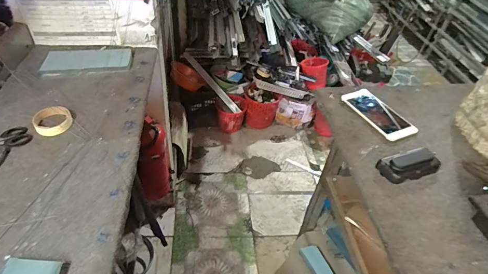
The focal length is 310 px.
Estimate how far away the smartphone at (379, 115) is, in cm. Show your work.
Edge pixels: (348, 93), (406, 137)
Physical size across the view: about 15.9 cm
Size in pixels = sqrt((406 - 348)^2 + (137 - 93)^2) = 73 px
Distance from the camera = focal length * physical size / size in pixels = 310 * 15.9 / 73 = 67.5 cm
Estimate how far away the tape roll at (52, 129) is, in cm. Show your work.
Edge pixels: (31, 121), (73, 121)
Physical size across the view: about 10.5 cm
Size in pixels = 73 - 31 = 42 px
Distance from the camera = focal length * physical size / size in pixels = 310 * 10.5 / 42 = 77.5 cm
